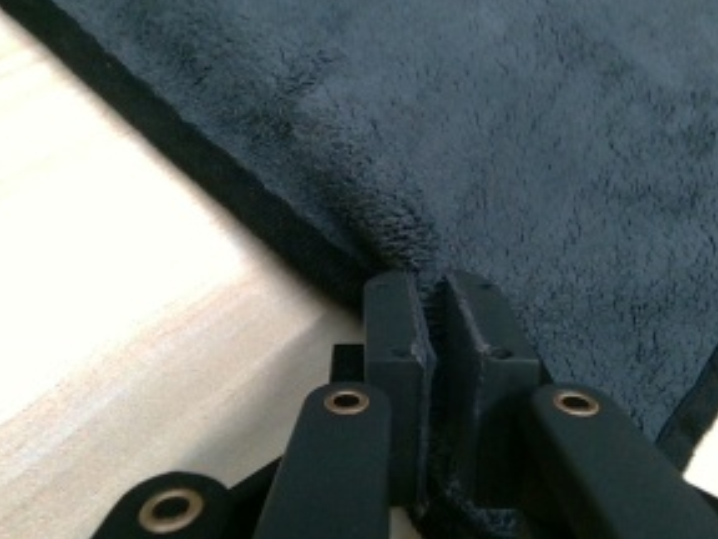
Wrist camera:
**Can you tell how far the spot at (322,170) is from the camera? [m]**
0.115 meters.

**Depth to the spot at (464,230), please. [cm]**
12.3 centimeters.

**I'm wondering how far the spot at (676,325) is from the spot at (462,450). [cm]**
8.6 centimeters.

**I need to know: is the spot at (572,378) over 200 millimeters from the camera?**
No.

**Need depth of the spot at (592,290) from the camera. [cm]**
13.4 centimeters.

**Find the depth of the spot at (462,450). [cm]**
8.0 centimeters.

